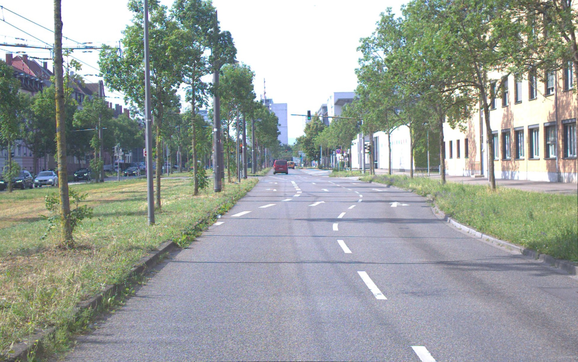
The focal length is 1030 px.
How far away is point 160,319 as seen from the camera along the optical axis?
33.7 ft

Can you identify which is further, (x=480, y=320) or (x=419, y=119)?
(x=419, y=119)

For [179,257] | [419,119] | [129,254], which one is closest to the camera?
[129,254]

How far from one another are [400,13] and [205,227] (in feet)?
110

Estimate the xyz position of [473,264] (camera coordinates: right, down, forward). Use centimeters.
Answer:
(294, 136, 1620)

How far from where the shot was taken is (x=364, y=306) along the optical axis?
11285 mm

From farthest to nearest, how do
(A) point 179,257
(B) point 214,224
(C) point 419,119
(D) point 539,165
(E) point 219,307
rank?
1. (C) point 419,119
2. (D) point 539,165
3. (B) point 214,224
4. (A) point 179,257
5. (E) point 219,307

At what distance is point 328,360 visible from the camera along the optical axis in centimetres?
820

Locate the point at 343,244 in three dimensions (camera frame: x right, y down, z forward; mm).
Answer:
(1080, 1282, 19740)

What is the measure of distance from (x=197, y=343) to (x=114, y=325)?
1259 millimetres

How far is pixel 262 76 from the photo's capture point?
5538 cm

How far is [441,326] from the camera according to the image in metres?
10.1

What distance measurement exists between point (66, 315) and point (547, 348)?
413cm

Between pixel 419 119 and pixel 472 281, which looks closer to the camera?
pixel 472 281

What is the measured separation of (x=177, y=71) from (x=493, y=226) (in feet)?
34.7

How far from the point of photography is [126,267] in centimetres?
1319

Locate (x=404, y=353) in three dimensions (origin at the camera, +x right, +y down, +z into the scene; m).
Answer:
(0.97, 1.44, 8.50)

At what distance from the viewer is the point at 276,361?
26.8ft

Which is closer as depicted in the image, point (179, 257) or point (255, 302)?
point (255, 302)

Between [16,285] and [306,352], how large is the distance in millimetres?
4421

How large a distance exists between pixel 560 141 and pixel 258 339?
51574mm

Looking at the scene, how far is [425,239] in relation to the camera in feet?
69.7

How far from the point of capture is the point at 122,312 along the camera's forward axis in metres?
10.6
